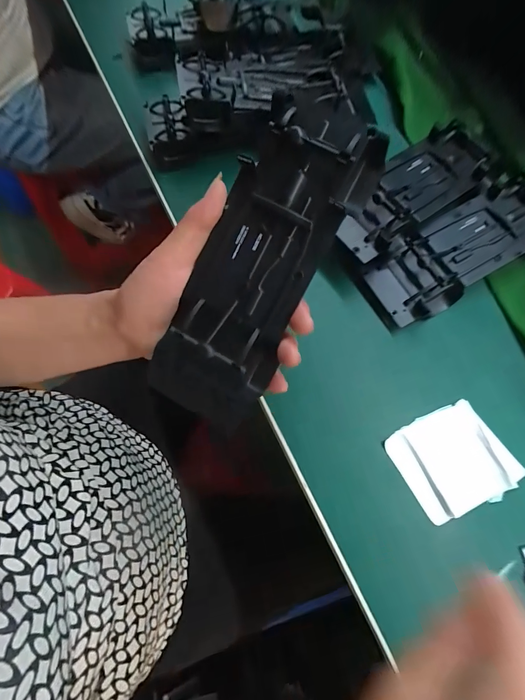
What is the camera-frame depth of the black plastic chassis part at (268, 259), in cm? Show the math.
Opposite edges: (339, 110), (181, 406)
True size across the view ≈ 20.2 cm
Apparent size = √((339 - 181)² + (406 - 110)²) = 336 px
Focal length ≈ 330 px
Depth = focal length × true size / apparent size = 330 × 20.2 / 336 = 19.8 cm
